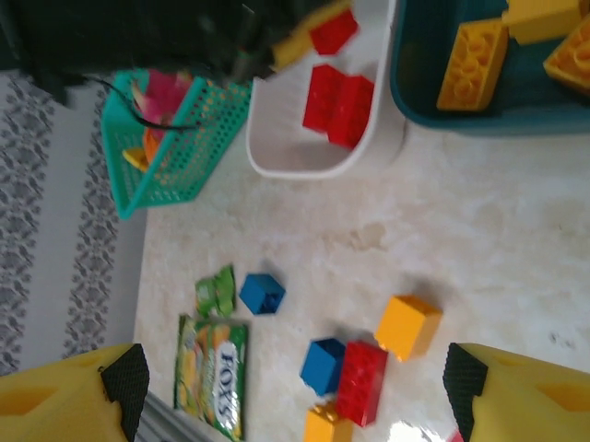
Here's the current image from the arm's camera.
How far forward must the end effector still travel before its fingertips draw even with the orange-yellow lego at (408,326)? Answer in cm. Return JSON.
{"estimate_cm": 14.0}

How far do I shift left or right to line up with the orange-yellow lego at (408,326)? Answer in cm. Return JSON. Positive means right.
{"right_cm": 8.4}

